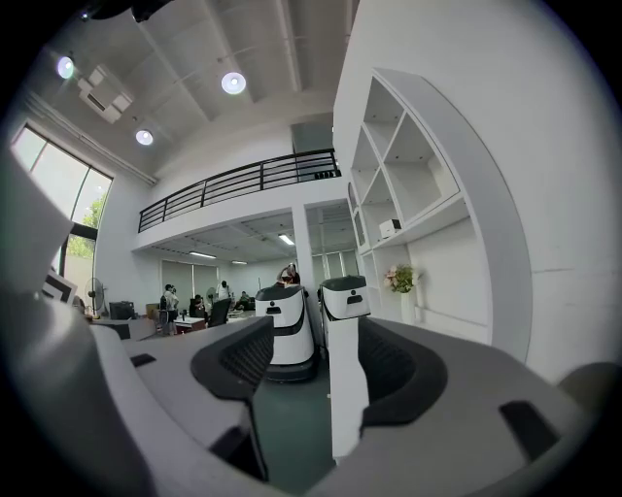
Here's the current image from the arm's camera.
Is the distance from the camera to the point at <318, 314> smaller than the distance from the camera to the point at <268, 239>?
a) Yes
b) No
a) Yes
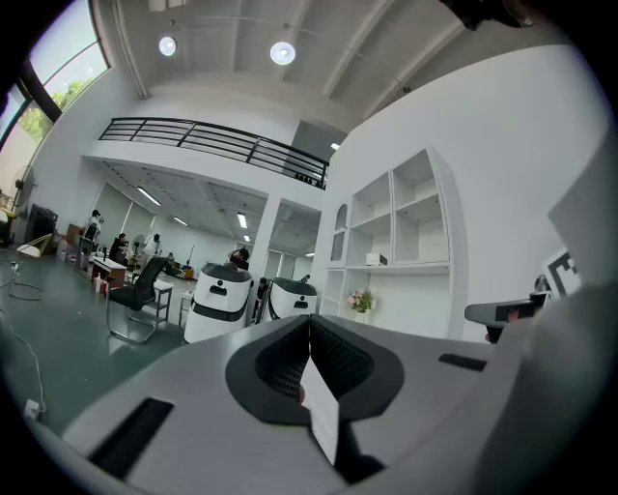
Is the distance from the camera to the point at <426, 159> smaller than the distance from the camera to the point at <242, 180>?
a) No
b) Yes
b) Yes
